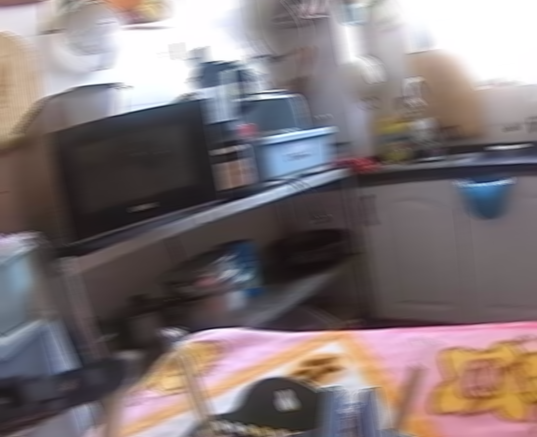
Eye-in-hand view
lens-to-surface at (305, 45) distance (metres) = 1.89
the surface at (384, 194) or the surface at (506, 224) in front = surface at (506, 224)
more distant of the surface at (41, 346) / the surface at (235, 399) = surface at (41, 346)
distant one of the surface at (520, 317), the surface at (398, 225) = surface at (398, 225)
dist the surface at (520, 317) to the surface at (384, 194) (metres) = 0.72
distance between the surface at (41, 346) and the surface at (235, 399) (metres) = 0.52
